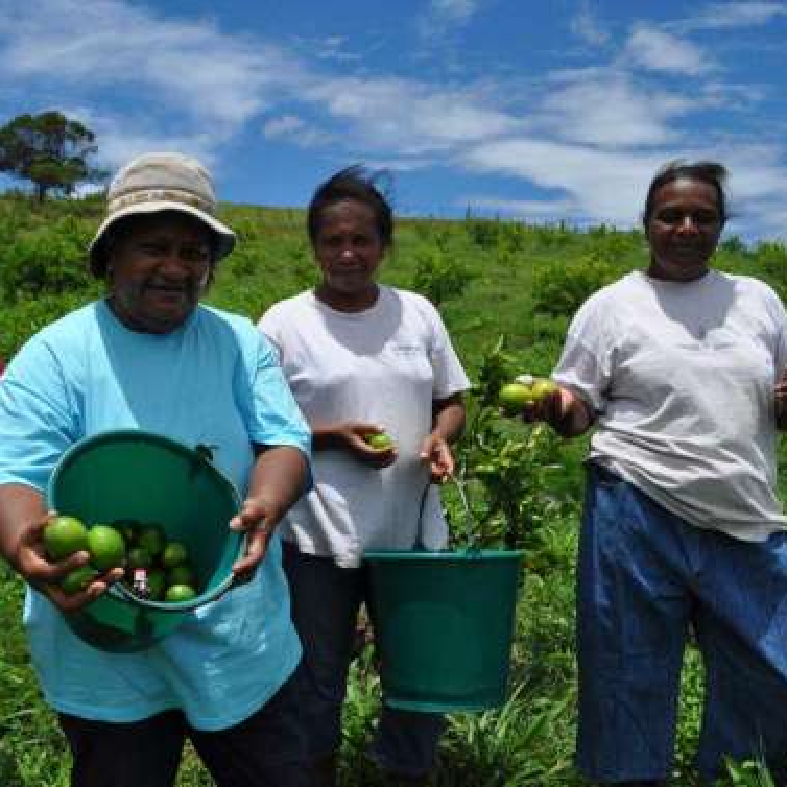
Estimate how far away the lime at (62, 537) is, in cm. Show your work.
Endpoints: (41, 537), (87, 537)
Real size: about 6.6 cm
Size in pixels = 87 - 41 = 46 px
Focal length: about 1080 px
Depth = focal length * real size / size in pixels = 1080 * 6.6 / 46 = 155.0 cm
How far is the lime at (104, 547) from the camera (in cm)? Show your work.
Endpoints: (106, 525), (106, 571)
Real size: about 7.0 cm
Size in pixels = 571 - 525 = 46 px
Depth = focal length * real size / size in pixels = 1080 * 7.0 / 46 = 164.3 cm
